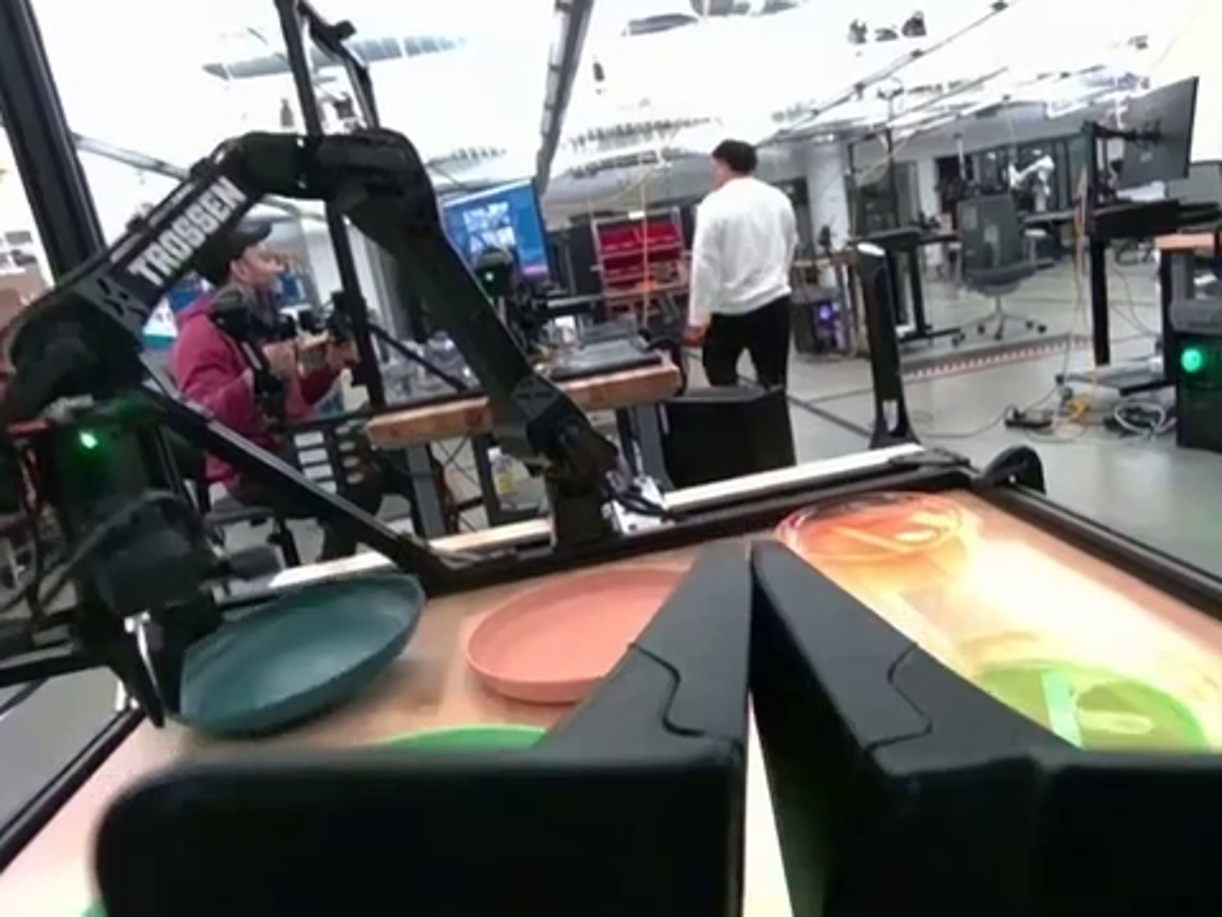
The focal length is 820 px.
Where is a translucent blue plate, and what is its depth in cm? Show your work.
Location: (291, 661)
Opposite edges: (178, 717), (424, 594)
Apparent size = sqrt((424 - 178)^2 + (717 - 594)^2) = 275 px
Actual size: about 19.9 cm
Depth = focal length * actual size / apparent size = 820 * 19.9 / 275 = 59.3 cm
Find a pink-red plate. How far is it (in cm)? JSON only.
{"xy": [551, 640], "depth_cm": 63.5}
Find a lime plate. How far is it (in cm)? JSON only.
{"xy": [1106, 711], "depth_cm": 41.3}
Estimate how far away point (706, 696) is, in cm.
6.5
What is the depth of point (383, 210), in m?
0.616
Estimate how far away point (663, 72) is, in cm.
483.4
